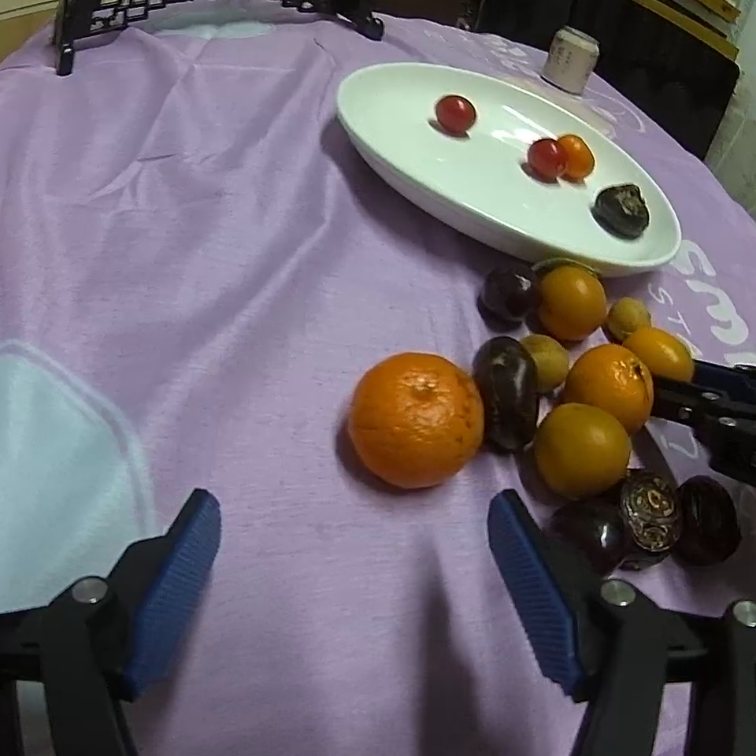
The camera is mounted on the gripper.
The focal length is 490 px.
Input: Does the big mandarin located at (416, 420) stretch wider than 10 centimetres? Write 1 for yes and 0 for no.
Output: 0
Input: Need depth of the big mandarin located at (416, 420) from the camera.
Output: About 0.144 metres.
